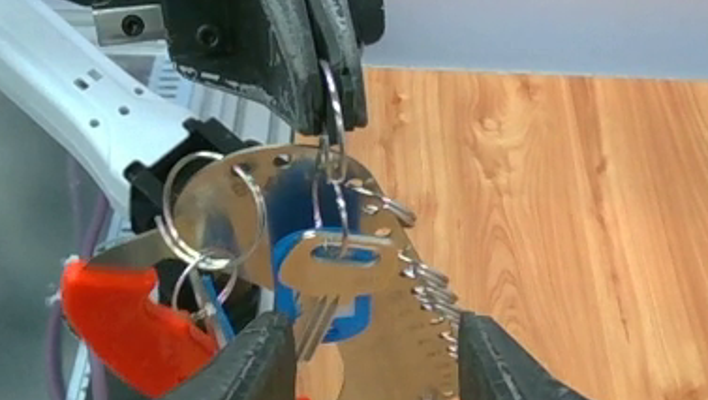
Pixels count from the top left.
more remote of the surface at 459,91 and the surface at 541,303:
The surface at 459,91.
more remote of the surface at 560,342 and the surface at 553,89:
The surface at 553,89.
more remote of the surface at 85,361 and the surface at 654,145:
The surface at 654,145.
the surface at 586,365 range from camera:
550 mm.
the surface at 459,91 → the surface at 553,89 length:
86 mm.
